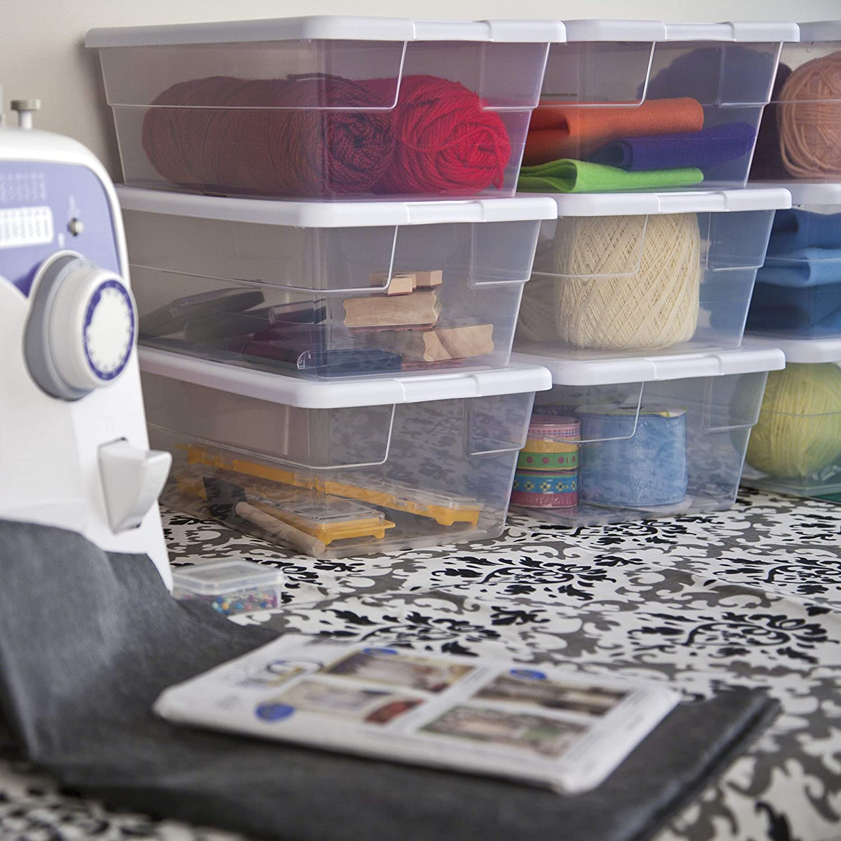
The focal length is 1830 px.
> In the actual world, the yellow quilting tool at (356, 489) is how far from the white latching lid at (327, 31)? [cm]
30.3cm
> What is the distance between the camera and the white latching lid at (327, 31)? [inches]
44.7in
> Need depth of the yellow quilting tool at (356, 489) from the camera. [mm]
1229mm
